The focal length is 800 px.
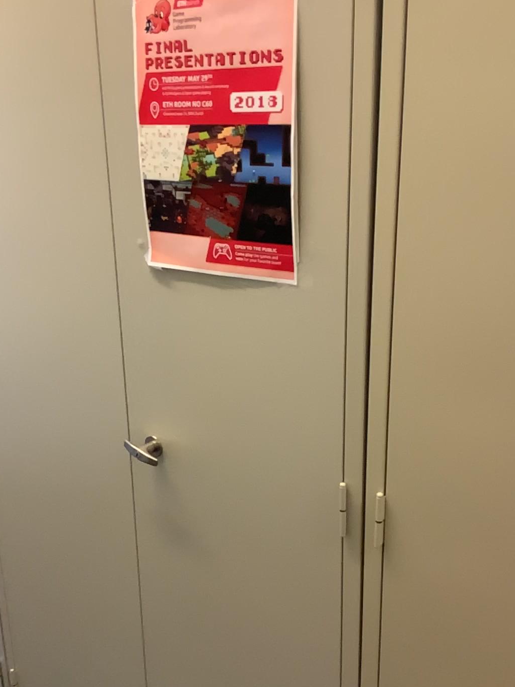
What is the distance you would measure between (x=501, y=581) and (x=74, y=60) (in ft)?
3.47

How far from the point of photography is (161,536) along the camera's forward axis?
1.53 metres

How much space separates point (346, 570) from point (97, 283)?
67 centimetres

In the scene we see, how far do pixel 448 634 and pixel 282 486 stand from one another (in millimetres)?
334

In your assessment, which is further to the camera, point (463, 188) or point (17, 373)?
point (17, 373)

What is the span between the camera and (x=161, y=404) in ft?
4.71

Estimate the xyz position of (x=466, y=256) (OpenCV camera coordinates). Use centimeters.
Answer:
(26, -11, 103)

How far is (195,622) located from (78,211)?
813mm

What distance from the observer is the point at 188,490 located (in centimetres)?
145

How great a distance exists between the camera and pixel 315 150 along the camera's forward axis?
112 centimetres

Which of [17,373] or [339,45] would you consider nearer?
[339,45]

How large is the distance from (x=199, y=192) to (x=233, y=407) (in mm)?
357

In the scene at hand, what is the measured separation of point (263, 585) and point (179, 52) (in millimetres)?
888

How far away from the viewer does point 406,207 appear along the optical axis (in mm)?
1061

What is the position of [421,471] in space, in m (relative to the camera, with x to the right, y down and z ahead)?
(0.23, 0.18, 1.15)

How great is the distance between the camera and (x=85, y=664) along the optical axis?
5.96ft

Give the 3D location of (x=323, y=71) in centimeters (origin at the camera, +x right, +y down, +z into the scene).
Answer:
(9, -36, 108)

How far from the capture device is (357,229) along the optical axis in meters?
1.11

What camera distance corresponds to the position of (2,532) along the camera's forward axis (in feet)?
6.19

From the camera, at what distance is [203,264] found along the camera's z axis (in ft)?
4.21
